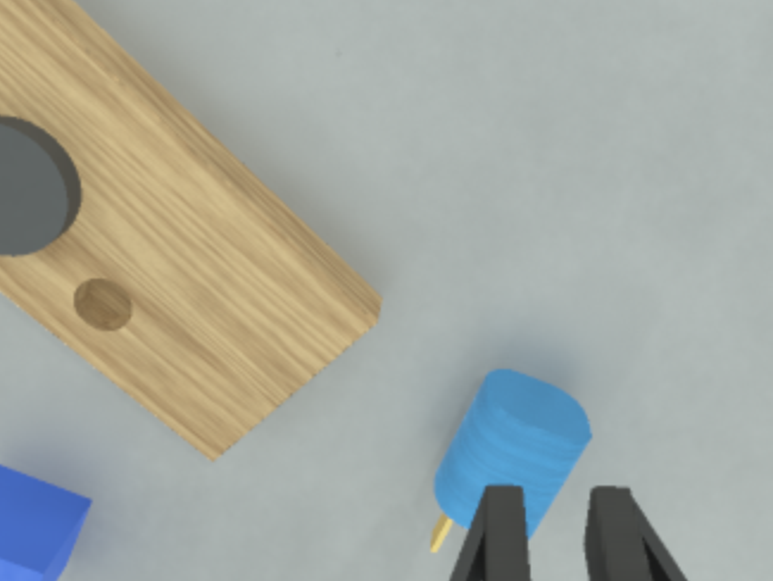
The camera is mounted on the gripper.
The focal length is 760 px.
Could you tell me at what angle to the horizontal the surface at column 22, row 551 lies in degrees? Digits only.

89

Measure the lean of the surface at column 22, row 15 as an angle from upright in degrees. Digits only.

90

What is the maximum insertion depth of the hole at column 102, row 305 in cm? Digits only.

0.8

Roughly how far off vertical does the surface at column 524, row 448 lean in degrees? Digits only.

89

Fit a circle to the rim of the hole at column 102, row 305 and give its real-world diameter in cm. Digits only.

1.3

